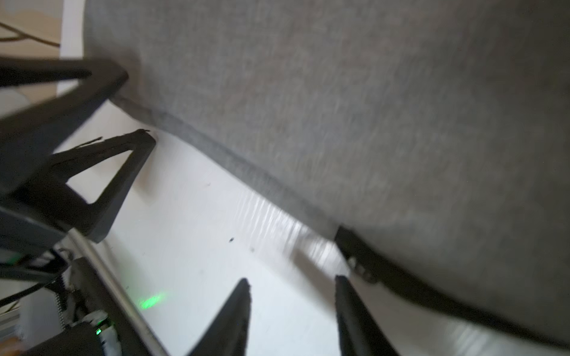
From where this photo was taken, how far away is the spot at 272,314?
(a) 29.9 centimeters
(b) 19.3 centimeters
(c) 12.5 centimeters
c
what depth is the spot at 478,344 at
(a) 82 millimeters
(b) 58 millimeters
a
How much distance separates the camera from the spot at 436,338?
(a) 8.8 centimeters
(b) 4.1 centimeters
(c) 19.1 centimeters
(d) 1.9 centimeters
a
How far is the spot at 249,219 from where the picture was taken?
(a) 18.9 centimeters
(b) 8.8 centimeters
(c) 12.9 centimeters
c
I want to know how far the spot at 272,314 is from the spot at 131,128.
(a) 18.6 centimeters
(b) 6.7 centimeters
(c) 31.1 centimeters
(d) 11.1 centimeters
a
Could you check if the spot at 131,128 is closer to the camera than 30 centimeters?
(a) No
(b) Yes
b
